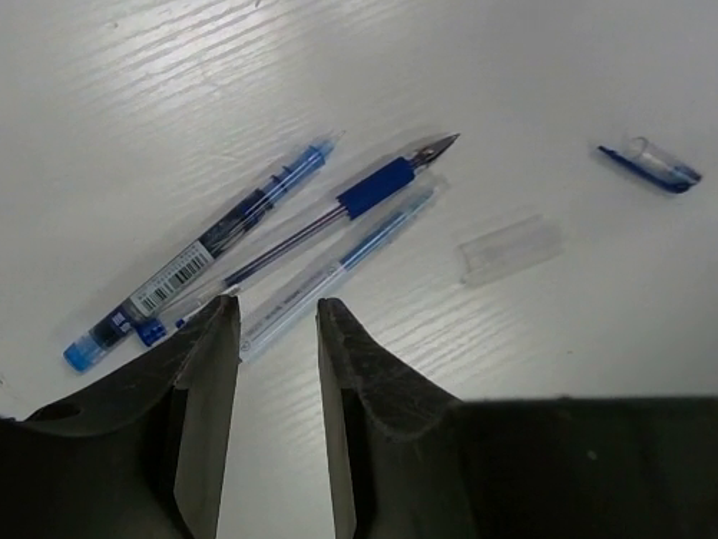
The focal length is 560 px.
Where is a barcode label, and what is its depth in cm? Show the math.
Pixel: (184, 270)
Edges: (137, 309), (206, 250)
Apparent size = sqrt((206 - 137)^2 + (309 - 250)^2) = 91 px
Real size: about 2.9 cm
Depth = focal length * real size / apparent size = 560 * 2.9 / 91 = 17.8 cm
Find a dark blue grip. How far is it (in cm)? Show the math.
Pixel: (397, 174)
Edges: (346, 207), (410, 165)
Apparent size = sqrt((410 - 346)^2 + (207 - 165)^2) = 77 px
Real size: about 2.9 cm
Depth = focal length * real size / apparent size = 560 * 2.9 / 77 = 21.1 cm
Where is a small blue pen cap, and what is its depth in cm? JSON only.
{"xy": [85, 351], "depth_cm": 18.1}
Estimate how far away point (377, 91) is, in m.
0.21
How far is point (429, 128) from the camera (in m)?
0.21
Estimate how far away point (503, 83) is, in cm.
22.0
